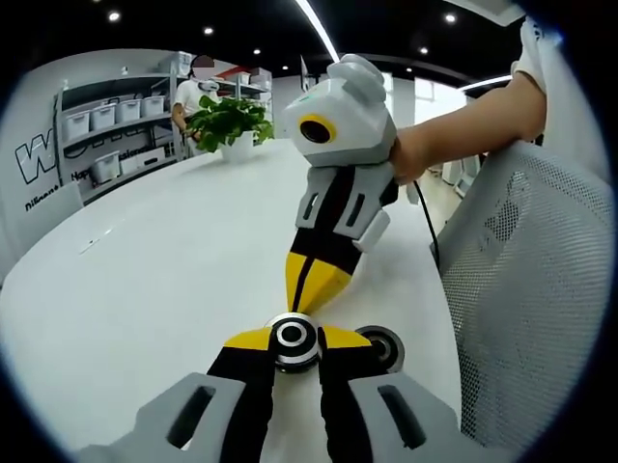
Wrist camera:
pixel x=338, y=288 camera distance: 6 inches.
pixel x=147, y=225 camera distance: 12 inches.
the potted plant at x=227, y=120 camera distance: 25 inches.
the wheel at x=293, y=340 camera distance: 5 inches.
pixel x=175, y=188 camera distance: 20 inches.
